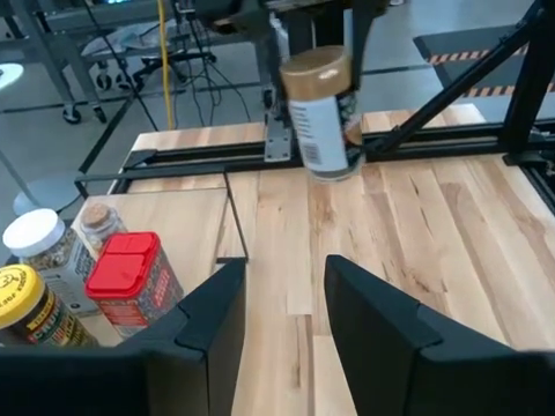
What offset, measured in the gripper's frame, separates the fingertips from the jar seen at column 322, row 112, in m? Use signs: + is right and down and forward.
0.046, -0.027, 0.226

